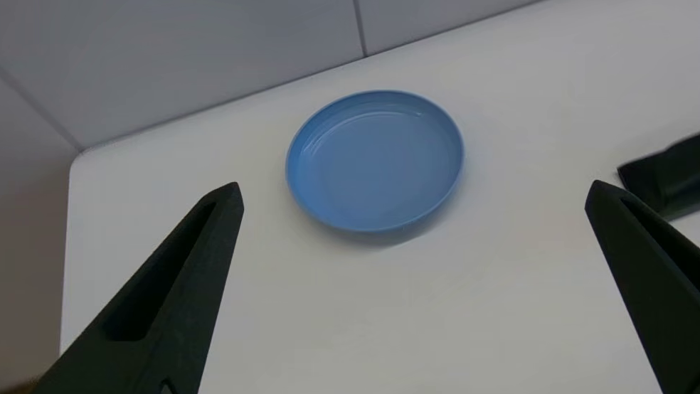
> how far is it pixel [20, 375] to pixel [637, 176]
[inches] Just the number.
49.6
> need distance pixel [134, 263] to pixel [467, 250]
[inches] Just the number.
14.2
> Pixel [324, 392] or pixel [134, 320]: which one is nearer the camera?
pixel [134, 320]
